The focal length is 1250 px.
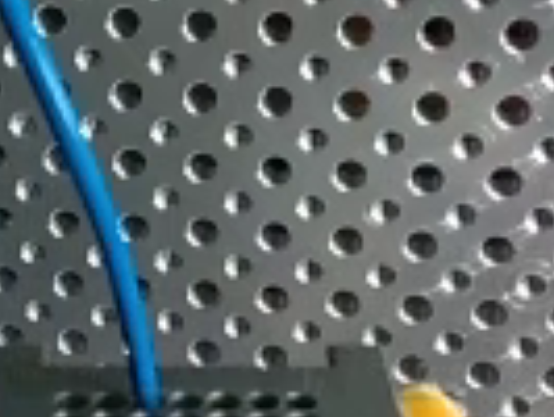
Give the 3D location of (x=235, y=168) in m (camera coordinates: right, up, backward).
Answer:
(-0.011, 0.011, -0.342)

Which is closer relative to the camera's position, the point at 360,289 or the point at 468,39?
the point at 468,39

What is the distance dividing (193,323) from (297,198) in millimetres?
52

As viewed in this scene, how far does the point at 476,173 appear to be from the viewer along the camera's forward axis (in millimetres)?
336

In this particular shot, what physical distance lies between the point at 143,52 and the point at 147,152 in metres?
0.029

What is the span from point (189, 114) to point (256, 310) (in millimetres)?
63

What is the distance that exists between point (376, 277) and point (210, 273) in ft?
0.154

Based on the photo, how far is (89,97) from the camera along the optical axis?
1.102ft

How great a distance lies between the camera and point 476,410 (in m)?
0.369

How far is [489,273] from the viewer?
1.144 feet

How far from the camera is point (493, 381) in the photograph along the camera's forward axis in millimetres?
365

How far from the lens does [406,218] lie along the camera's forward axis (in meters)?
0.344

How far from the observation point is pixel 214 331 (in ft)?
1.200

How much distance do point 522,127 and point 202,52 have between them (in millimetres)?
85

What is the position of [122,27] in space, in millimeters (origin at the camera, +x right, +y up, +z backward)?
(-41, 48, -331)

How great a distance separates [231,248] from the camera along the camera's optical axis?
0.353 metres

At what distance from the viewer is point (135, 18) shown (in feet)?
1.083

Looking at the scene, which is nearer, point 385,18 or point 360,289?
point 385,18

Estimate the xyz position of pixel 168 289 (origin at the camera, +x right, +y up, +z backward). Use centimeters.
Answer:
(-3.1, -2.4, -36.1)

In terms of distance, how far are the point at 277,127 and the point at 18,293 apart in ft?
0.312
